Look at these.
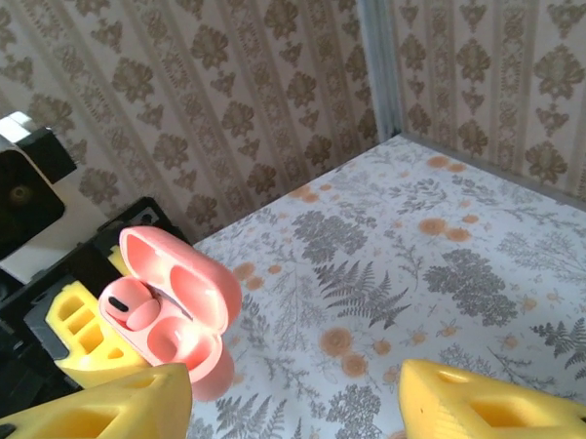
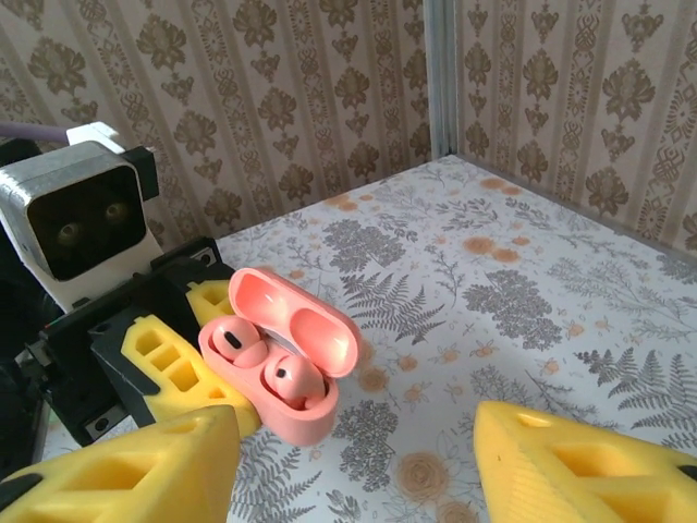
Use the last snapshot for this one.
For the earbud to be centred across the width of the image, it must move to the right.
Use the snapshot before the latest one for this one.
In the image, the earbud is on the left.
